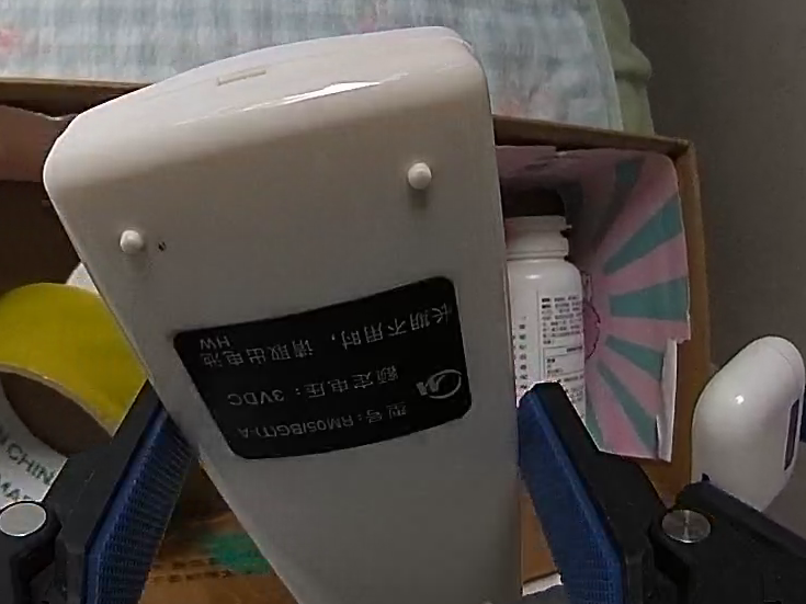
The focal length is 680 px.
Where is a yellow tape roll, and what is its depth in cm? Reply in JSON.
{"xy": [56, 334], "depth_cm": 19.3}
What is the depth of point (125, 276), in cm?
8.6
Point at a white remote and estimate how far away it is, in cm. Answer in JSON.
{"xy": [287, 220], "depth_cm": 8.0}
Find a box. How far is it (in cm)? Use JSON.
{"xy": [214, 587], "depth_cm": 20.1}
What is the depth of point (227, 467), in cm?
10.7
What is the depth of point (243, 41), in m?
0.30
